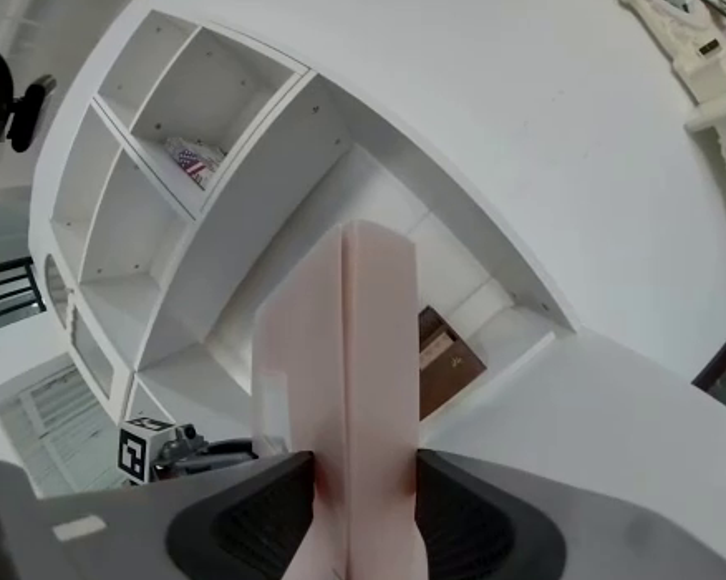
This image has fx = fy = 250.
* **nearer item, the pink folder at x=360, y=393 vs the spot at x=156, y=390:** the pink folder at x=360, y=393
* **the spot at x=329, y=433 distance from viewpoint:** 8.8 cm
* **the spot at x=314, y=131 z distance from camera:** 40.8 cm
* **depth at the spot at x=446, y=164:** 28.8 cm
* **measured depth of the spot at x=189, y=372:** 55.9 cm
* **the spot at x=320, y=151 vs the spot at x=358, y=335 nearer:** the spot at x=358, y=335
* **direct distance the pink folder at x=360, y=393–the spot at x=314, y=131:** 45.8 cm
